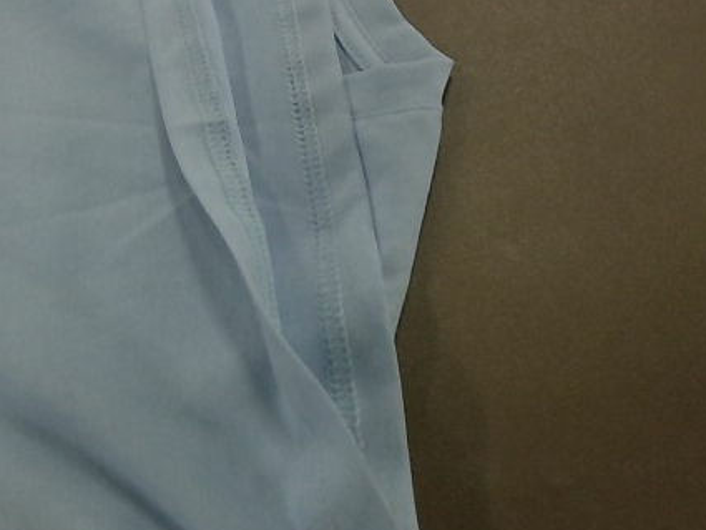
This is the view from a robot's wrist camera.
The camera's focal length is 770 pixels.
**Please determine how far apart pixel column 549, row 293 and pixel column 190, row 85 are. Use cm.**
13.8 cm

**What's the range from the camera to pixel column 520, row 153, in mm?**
240 mm

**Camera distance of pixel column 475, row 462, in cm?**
20.4 cm

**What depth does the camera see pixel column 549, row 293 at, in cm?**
22.1 cm

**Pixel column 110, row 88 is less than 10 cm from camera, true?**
No

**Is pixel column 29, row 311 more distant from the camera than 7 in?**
Yes

